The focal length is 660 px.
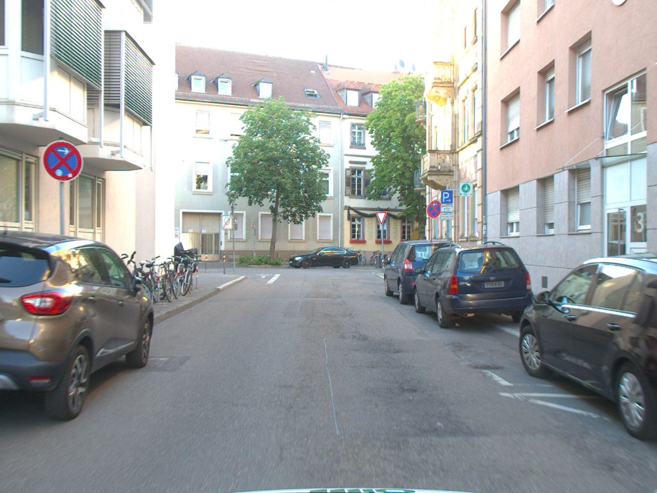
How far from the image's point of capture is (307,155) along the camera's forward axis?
47.9m

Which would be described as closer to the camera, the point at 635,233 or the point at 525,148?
the point at 635,233

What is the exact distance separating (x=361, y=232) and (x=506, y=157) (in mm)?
36437

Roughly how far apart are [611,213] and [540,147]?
4.34 meters

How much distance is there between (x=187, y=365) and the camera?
28.0 ft

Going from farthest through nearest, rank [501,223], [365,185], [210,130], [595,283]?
[365,185] → [210,130] → [501,223] → [595,283]

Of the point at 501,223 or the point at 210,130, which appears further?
the point at 210,130

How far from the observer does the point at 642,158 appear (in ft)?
40.2

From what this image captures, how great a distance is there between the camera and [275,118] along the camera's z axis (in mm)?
46571

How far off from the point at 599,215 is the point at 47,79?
36.2 ft

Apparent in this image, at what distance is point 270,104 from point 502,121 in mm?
28655

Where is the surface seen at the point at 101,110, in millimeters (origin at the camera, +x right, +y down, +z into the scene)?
(-5481, -3131, 16004)

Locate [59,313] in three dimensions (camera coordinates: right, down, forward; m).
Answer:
(-2.32, 0.55, 5.72)

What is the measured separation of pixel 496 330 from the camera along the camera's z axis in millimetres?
12118

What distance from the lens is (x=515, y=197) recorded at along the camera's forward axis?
20.5m

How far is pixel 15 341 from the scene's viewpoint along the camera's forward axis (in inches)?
215

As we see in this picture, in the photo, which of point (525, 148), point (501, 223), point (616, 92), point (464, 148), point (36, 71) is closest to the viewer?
point (36, 71)

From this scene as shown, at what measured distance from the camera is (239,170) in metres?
45.6

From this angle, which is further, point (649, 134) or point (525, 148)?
point (525, 148)

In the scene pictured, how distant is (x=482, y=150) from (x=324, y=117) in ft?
109

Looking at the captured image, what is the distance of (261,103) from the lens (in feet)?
174

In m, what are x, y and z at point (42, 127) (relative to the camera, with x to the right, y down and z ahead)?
(-5.09, -2.02, 11.75)

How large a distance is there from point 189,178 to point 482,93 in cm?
3171
